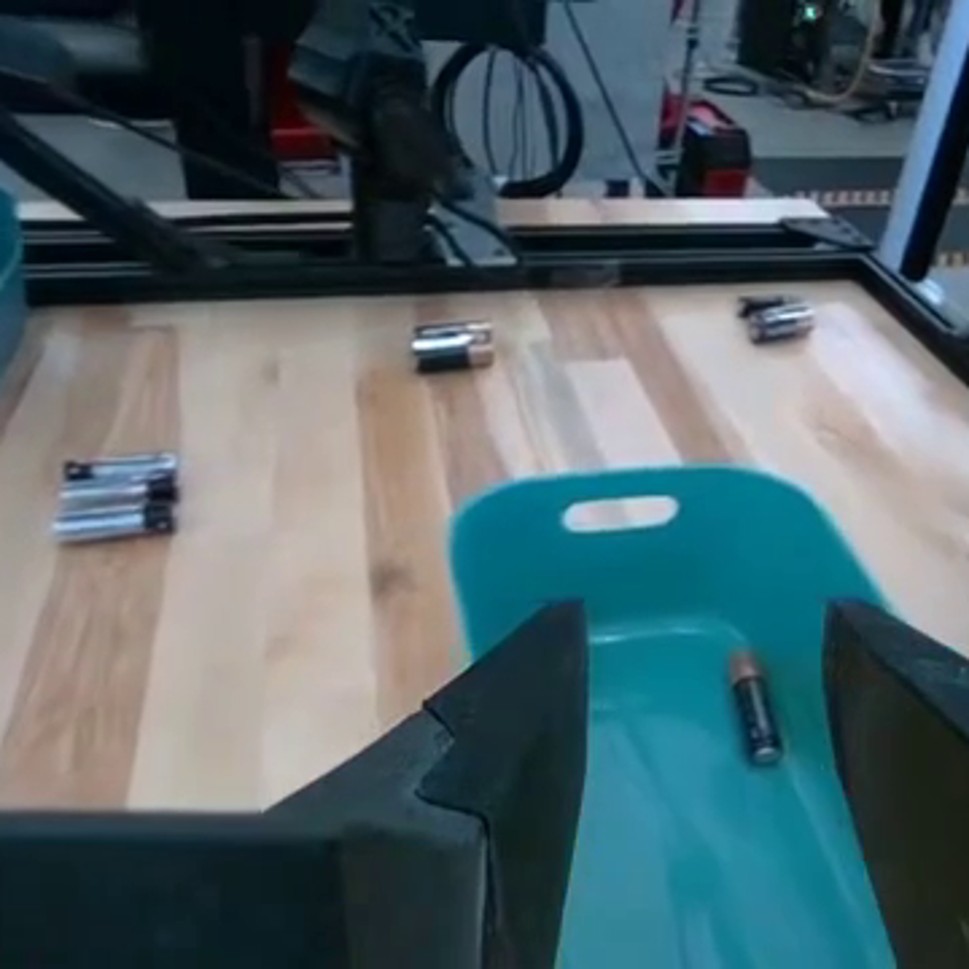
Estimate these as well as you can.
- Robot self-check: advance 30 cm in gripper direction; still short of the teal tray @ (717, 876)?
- no
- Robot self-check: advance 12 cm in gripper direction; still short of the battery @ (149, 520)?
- yes
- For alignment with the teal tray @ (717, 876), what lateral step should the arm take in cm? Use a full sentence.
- Seen from the wrist camera, the teal tray @ (717, 876) is offset from the fingertips by 2.4 cm right.
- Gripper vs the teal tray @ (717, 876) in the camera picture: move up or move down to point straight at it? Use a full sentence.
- For the fingers to point right at the teal tray @ (717, 876), the wrist-cam view says move down.
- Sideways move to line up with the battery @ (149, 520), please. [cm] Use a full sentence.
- Centering the tool tip on the battery @ (149, 520) calls for a sideways translation of 22.8 cm left.
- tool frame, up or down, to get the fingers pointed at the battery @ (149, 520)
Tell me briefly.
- The gripper should go down.
